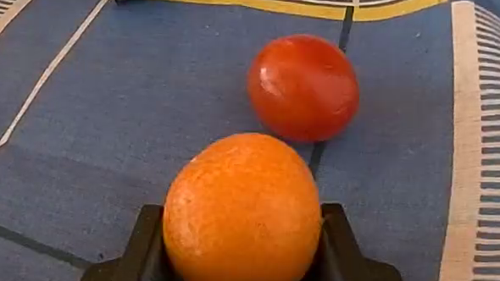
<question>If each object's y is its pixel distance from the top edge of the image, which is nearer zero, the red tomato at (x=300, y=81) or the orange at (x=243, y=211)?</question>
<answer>the red tomato</answer>
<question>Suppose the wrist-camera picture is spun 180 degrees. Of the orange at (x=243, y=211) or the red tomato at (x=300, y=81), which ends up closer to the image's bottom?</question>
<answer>the red tomato</answer>
